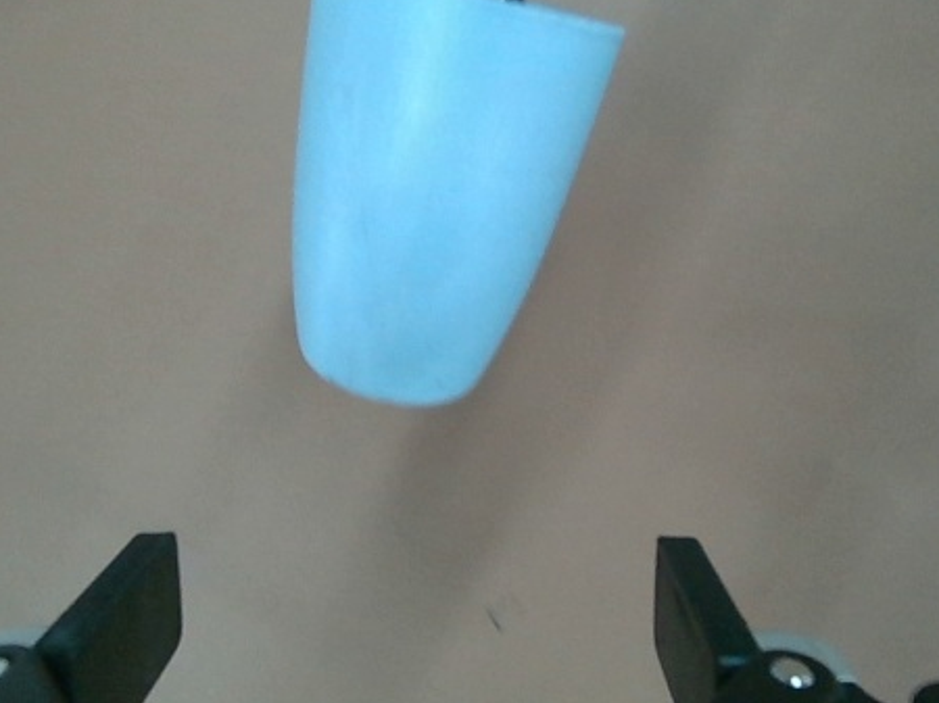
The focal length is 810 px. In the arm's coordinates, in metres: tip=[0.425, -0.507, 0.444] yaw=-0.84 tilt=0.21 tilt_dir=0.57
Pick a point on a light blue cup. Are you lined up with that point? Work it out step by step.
Light blue cup: at (449, 94)
Going straight down, the gripper lands at: (437, 436)
Gap right in the image ≈ 0.010 m
Gap up in the image ≈ 0.131 m
Image right, in the arm's axes = (cos(yaw), sin(yaw)) = (cos(-0.84), sin(-0.84)) = (0.667, -0.745)
Image up, in the arm's axes = (-sin(yaw), cos(yaw)) = (0.745, 0.667)
Move = gap right · image right + gap up · image up = 0.010 · (0.667, -0.745) + 0.131 · (0.745, 0.667) = (0.104, 0.080) m
Target = tip + move = (0.425, -0.507) + (0.104, 0.080) = (0.529, -0.427) m
Distance to move = √(0.104² + 0.080²) = 0.131 m
Lined up (within 0.02 m)? 0.131 ≥ 0.02, so no
